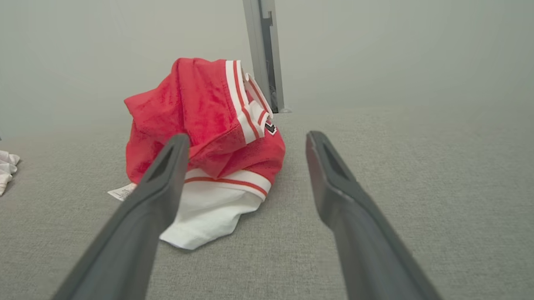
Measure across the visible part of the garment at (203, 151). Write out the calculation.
Real span ≈ 14.7 cm
Opposite edges: (163, 80), (240, 216)
Span in pixels = √((240 − 163)² + (216 − 80)²) = 156 px
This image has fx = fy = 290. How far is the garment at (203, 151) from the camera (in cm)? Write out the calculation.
Depth = focal length × real span ÷ span in pixels = 290 × 14.7 ÷ 156 = 27.3 cm
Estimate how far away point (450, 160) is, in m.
0.30
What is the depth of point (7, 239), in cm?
28.8
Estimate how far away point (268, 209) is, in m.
0.27
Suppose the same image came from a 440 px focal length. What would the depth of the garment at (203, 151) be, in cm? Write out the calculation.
Depth = focal length × real span ÷ span in pixels = 440 × 14.7 ÷ 156 = 41.5 cm
